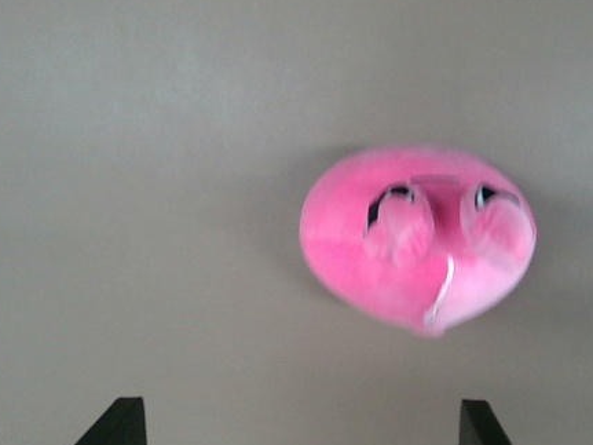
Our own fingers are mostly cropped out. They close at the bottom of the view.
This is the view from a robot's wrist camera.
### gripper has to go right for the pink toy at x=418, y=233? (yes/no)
yes

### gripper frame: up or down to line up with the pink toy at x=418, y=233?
up

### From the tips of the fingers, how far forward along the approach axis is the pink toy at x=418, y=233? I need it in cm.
16.4

